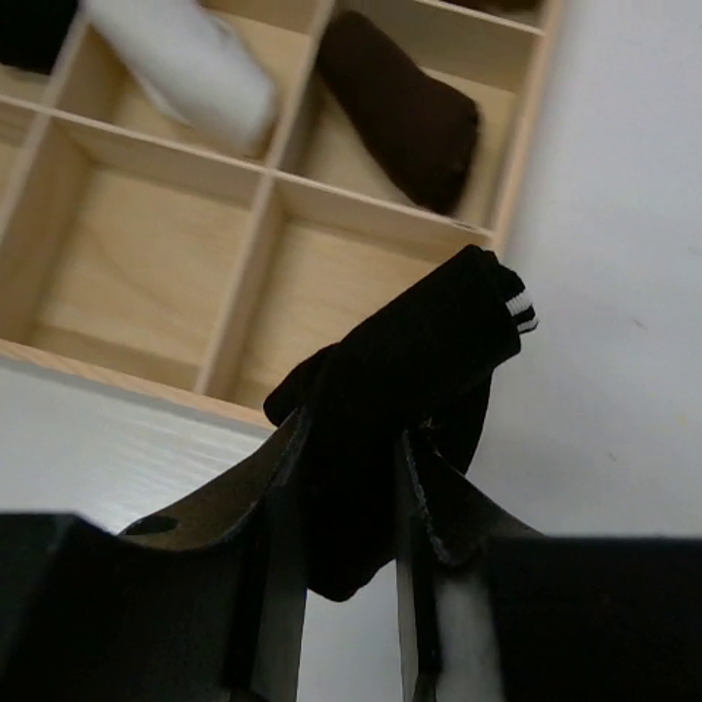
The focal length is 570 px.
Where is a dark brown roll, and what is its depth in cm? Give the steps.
Pixel: (417, 125)
Edge pixels: (319, 54), (469, 171)
Size in pixels = sqrt((469 - 319)**2 + (171 - 54)**2) = 190 px
True size ~ 9.3 cm
Distance from the camera = focal length * true size / size in pixels = 570 * 9.3 / 190 = 27.9 cm
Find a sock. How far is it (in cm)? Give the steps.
Pixel: (193, 65)
Edge pixels: (148, 94), (233, 30)
Size in pixels = sqrt((233 - 148)**2 + (94 - 30)**2) = 106 px
True size ~ 5.4 cm
Distance from the camera = focal length * true size / size in pixels = 570 * 5.4 / 106 = 29.0 cm
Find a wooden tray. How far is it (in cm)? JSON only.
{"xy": [92, 242], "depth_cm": 30.0}
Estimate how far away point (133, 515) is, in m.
0.284
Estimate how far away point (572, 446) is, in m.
0.301
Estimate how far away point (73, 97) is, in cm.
28.1
